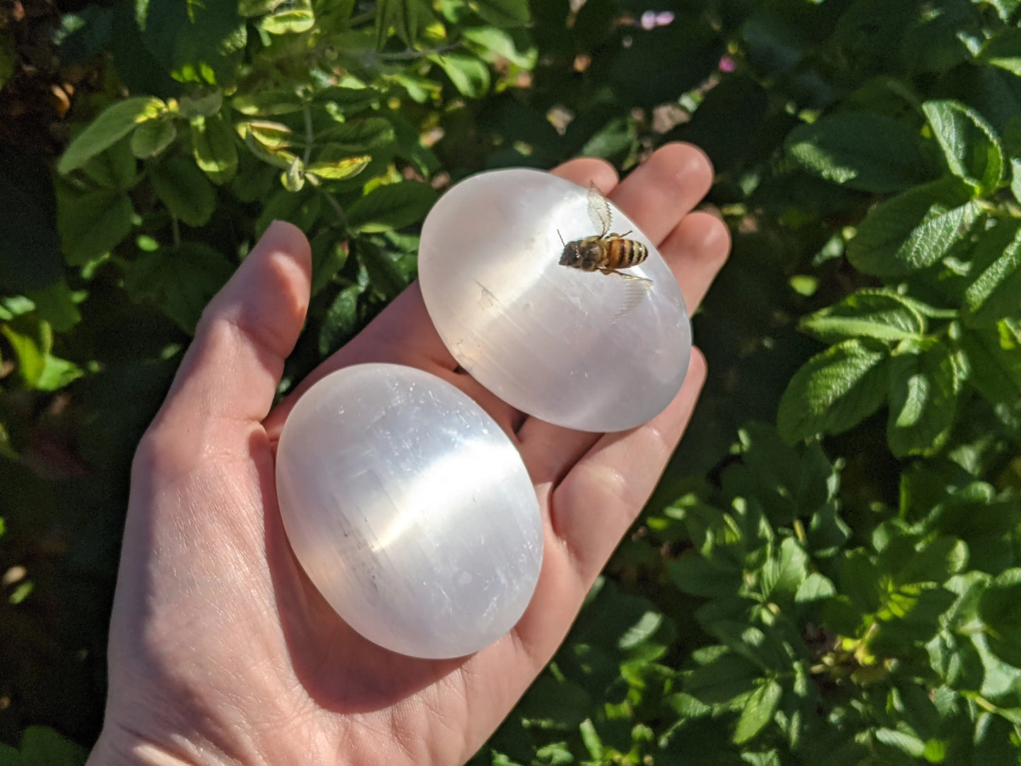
* **width (the white selenite palm stone seen at <410, 511>):** 2.1in
* **the honey bee depth estimate:** 10.2in
